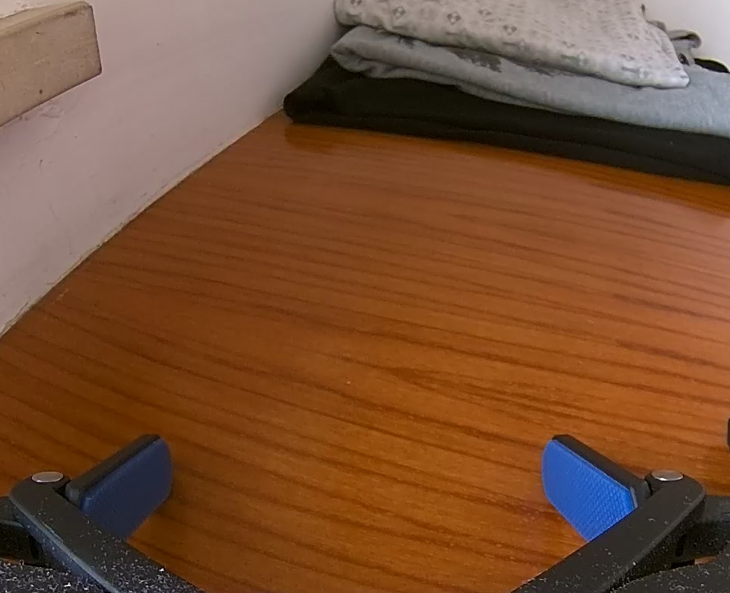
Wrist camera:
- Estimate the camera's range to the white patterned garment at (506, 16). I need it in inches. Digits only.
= 16.6
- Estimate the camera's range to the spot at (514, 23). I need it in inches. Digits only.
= 16.2
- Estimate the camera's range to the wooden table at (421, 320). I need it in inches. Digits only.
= 8.2
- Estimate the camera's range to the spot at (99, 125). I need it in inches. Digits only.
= 8.7
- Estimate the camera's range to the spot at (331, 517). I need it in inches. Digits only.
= 5.6
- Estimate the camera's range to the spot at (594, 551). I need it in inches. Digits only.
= 2.8
